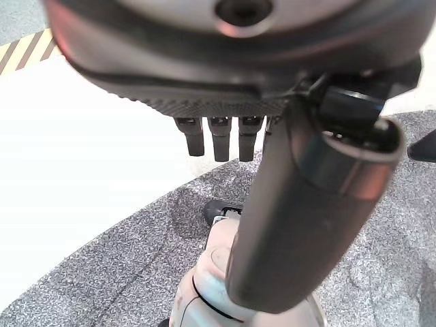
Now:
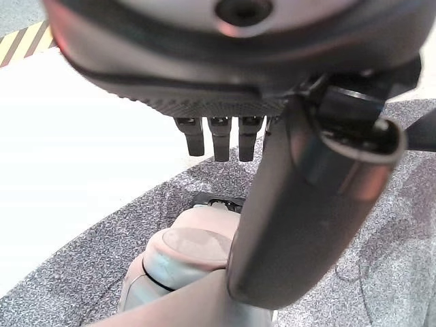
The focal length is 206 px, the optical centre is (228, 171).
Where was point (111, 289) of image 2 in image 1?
[123, 295]
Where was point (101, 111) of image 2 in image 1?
[117, 117]
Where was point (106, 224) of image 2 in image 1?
[119, 229]
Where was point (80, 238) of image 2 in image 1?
[93, 242]
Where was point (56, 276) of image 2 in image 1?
[69, 281]
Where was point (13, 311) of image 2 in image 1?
[25, 314]
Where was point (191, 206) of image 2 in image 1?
[203, 213]
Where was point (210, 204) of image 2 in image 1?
[223, 212]
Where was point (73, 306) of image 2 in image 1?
[85, 310]
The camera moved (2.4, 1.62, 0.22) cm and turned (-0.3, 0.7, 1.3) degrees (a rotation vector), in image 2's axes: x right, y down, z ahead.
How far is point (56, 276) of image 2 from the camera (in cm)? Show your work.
Same point in image 1: (69, 281)
Lens distortion: small
Without the rotation = (69, 281) rotated by (0.3, -0.7, -1.3) degrees = (68, 284)
Parallax in x = 68 - 56 = 12 px
Pixels from centre = 68 - 228 = -160 px
Depth = (focal length * move right - pixels from centre * move ahead) / parallax = (206 * 2.4 - (-160) * 0.22) / 12 = (494.4 - (-35.2)) / 12 = 529.6 / 12 = 44.1 cm
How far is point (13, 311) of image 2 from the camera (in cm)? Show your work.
Same point in image 1: (25, 314)
Lens distortion: too large to triangulate
Depth ≈ 41.8 cm
